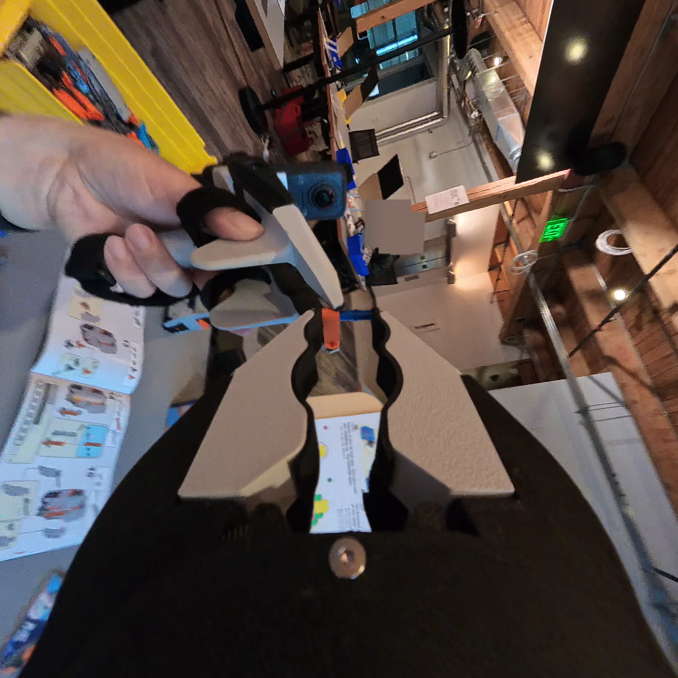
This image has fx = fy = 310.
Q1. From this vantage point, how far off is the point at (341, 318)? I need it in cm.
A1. 14.6 centimetres, roughly.

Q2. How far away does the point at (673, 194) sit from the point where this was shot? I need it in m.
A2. Close to 2.596 metres.

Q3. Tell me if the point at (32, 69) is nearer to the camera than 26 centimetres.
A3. no

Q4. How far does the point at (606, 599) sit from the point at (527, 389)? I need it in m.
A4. The distance is about 5.010 metres.

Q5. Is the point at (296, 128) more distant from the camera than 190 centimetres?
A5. yes

